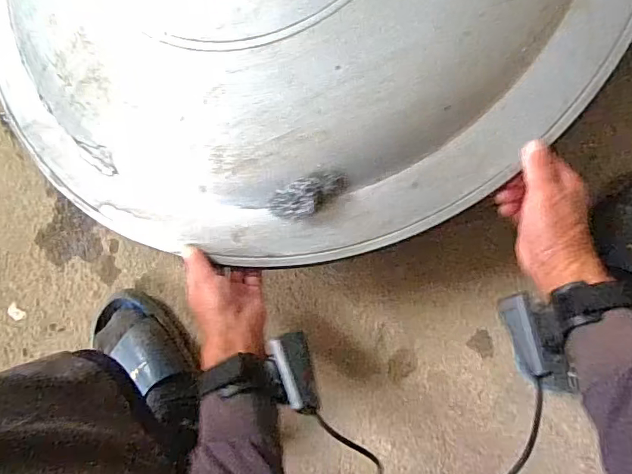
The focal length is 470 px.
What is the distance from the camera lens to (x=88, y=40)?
1.673 feet

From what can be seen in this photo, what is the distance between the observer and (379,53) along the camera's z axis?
436 mm

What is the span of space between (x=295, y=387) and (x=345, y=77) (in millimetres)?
290

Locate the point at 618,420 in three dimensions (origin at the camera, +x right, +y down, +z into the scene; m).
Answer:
(0.199, 0.120, 0.327)

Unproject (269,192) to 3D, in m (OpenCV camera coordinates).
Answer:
(-0.049, -0.048, 0.495)

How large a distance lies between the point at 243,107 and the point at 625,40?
368 mm

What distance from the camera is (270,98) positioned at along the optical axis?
0.46m

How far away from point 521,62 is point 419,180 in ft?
0.48

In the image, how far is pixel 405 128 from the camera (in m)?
0.46

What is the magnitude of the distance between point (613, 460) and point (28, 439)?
0.42m

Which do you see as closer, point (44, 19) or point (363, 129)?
point (363, 129)

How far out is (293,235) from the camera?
1.661 ft

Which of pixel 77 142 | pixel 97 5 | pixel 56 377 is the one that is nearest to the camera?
pixel 56 377

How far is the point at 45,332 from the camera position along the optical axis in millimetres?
651

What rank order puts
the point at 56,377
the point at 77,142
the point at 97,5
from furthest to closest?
the point at 77,142 > the point at 97,5 > the point at 56,377

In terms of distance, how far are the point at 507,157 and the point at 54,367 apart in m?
0.47

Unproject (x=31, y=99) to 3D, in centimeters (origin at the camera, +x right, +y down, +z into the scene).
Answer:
(-36.4, -17.7, 58.5)

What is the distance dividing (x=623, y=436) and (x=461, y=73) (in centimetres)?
31.1

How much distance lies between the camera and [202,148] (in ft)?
1.62

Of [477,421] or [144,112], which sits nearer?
[144,112]

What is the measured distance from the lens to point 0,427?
359 millimetres

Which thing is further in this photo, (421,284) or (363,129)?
(421,284)

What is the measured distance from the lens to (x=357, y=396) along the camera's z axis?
1.970 ft
